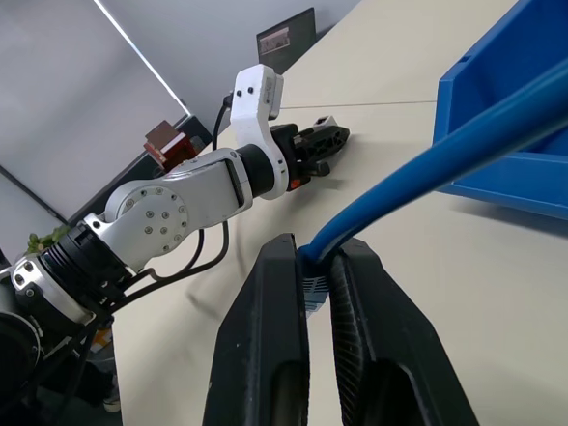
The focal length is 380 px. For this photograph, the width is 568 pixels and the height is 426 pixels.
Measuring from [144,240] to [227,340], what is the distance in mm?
228

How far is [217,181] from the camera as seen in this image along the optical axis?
305mm

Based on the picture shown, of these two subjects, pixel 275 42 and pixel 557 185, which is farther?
pixel 275 42

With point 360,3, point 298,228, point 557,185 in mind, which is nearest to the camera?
point 557,185

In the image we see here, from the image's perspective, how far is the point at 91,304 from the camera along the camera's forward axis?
26.1cm

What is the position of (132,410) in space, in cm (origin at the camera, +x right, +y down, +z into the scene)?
(-12.3, 16.1, 30.2)

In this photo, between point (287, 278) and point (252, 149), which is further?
point (252, 149)

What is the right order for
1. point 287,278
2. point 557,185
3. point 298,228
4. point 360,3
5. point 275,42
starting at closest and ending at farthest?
point 287,278, point 557,185, point 298,228, point 360,3, point 275,42

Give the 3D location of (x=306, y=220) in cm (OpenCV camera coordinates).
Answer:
(2.1, 0.8, 35.1)

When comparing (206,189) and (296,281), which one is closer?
(296,281)

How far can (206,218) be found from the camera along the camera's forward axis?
30.3 centimetres

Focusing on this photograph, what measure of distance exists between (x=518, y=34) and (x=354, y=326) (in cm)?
23.2

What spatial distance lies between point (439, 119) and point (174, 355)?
10.73 inches

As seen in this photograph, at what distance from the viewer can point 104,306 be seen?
276 millimetres

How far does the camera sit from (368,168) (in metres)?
0.348

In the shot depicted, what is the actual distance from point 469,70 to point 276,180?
177 millimetres

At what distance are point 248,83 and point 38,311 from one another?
23.5cm

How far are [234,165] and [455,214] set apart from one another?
6.62 inches

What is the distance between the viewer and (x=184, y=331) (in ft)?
1.101

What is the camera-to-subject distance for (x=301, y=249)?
3.51 inches

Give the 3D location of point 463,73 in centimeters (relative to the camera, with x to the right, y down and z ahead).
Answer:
(9.7, -7.6, 20.7)

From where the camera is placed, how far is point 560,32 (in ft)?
0.768

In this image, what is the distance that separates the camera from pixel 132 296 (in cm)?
31.0
